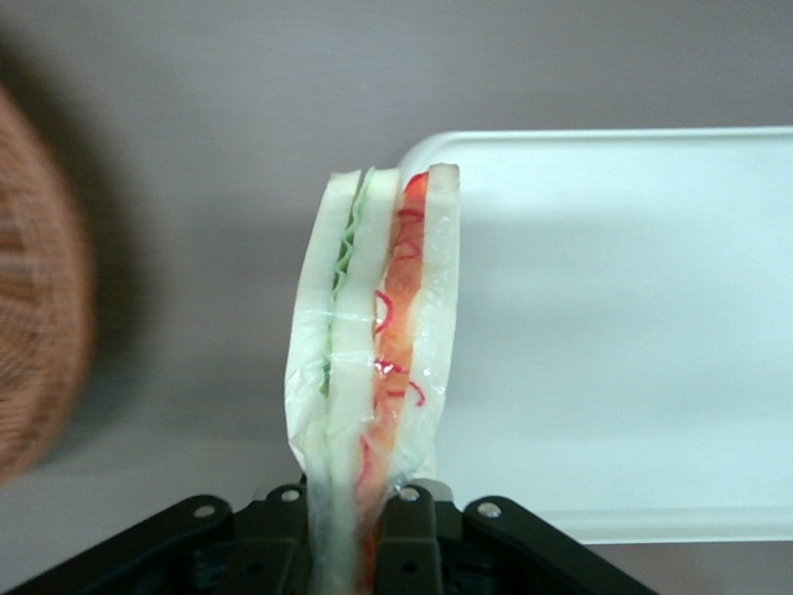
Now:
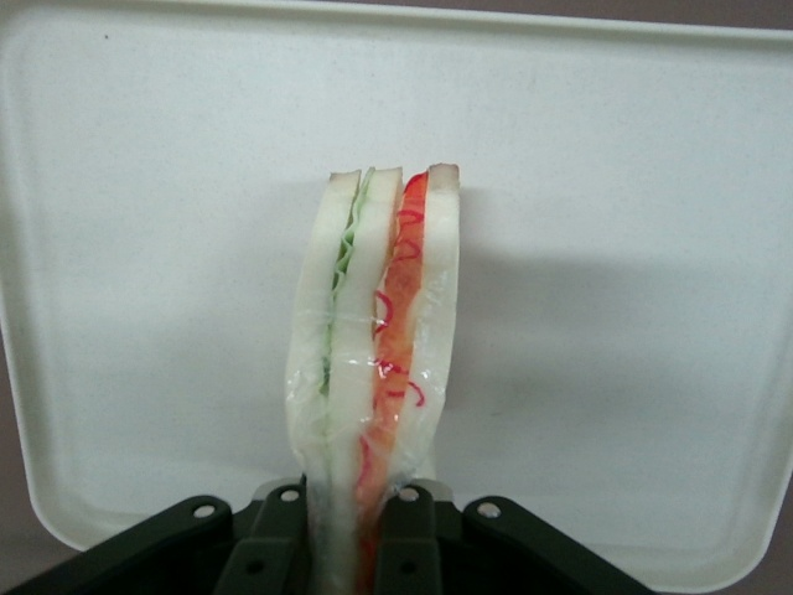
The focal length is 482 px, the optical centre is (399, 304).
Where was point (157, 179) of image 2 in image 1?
[522, 260]
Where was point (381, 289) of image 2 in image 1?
moved
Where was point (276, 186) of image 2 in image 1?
[615, 259]
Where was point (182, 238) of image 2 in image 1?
[536, 303]
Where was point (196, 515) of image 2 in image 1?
on the gripper
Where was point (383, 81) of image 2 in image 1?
[707, 176]
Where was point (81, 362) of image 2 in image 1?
hidden
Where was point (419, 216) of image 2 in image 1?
moved
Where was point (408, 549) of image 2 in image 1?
on the gripper
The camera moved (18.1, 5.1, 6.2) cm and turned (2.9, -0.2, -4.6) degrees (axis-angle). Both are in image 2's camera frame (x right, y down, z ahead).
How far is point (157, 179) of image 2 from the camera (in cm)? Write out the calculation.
Same point in image 1: (522, 260)
Lens distortion: small
Without the rotation = (522, 260) rotated by (-2.9, 0.2, 4.6) degrees = (526, 294)
Shift in x = 526 - 157 = 369 px
Pixels from centre = 526 - 399 = 127 px
Depth = (focal length * move right - pixels from centre * move ahead) / shift = (482 * 18.1 - 127 * 6.2) / 369 = (8724.2 - 787.4) / 369 = 7936.8 / 369 = 21.5 cm
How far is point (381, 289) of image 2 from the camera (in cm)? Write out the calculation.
Same point in image 1: it moved, so can't triangulate
Estimated depth ≈ 13.9 cm
